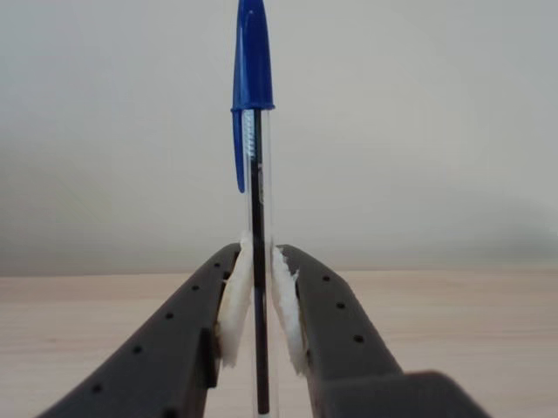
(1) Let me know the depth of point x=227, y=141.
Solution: 53.8cm
